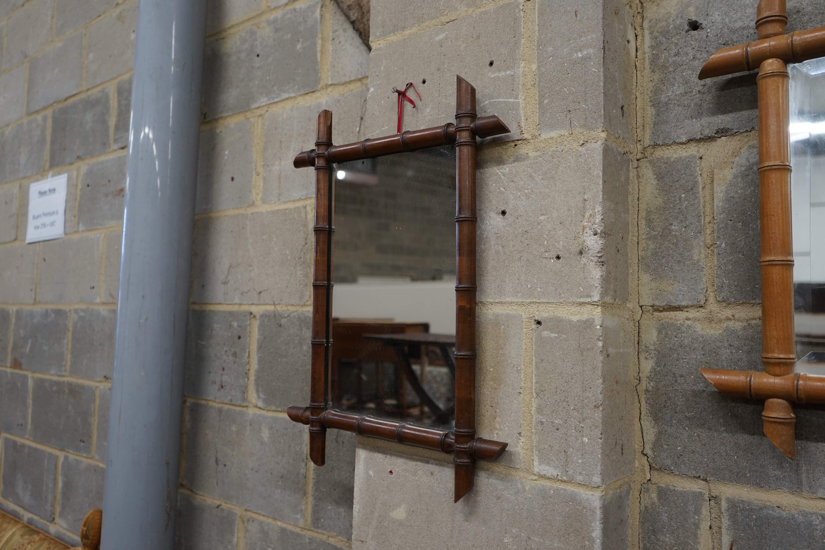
<question>Is it the case that the red ribbon located at (406, 97) is closer to the camera than the surface at (327, 69)? True or false?</question>
<answer>true</answer>
<question>Is it the case that the mirror glass located at (394, 288) is closer to the camera than the cinder block located at (584, 398)? True or false?</question>
<answer>false</answer>
<question>Is it the case that the surface at (244, 437) is closer to the camera than the bamboo-style turned wood located at (463, 288)? True or false?</question>
<answer>false</answer>
<question>Find the distance between the faux bamboo wall mirror located at (396, 288) and the camera. Round it. Say it as you would aloud.</question>
<answer>one hundred eight centimetres</answer>
<question>Tell me if the surface at (538, 259) is beyond 130 centimetres from the camera. True or false?</question>
<answer>false</answer>
